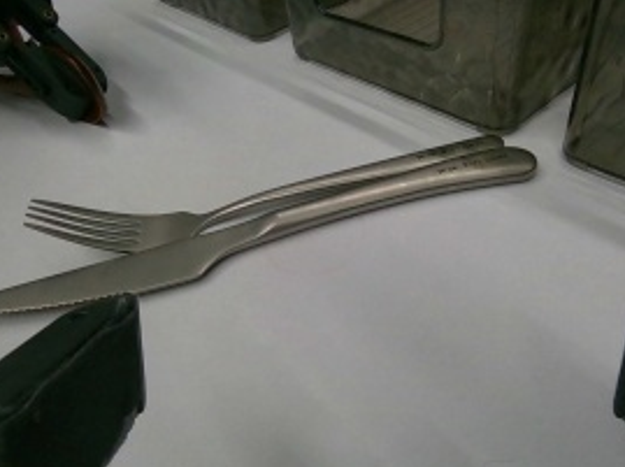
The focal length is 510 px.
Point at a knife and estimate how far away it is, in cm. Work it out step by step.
Position in the image: (175, 263)
Endpoints: (1, 313), (532, 158)
Apparent size = √((532 - 1)² + (313 - 158)²) = 553 px
True size ≈ 20.8 cm
Distance from the camera = focal length × true size / apparent size = 510 × 20.8 / 553 = 19.2 cm
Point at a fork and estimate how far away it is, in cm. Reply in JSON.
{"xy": [124, 233], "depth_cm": 20.5}
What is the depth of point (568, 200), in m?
0.18
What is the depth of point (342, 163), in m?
0.22
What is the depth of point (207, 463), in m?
0.14
